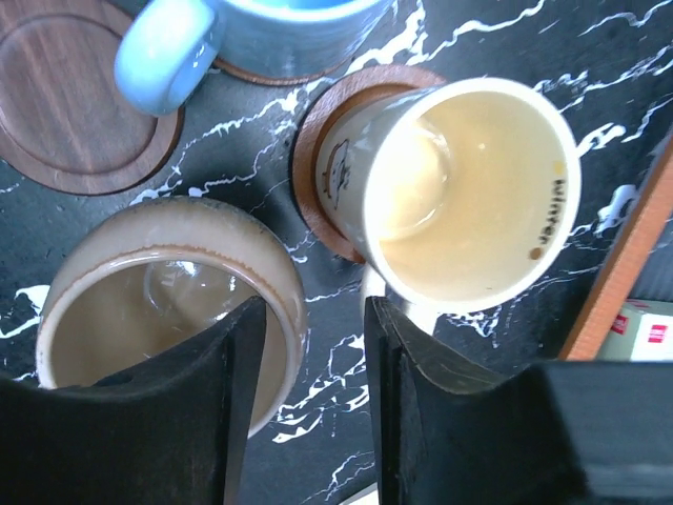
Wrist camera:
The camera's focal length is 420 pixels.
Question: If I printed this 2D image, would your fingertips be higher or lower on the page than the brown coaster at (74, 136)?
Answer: lower

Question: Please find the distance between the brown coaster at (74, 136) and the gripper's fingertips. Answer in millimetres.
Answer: 144

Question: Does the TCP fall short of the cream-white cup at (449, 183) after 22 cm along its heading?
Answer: nope

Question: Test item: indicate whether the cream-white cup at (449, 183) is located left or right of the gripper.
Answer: right

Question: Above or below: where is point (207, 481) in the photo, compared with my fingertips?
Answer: below

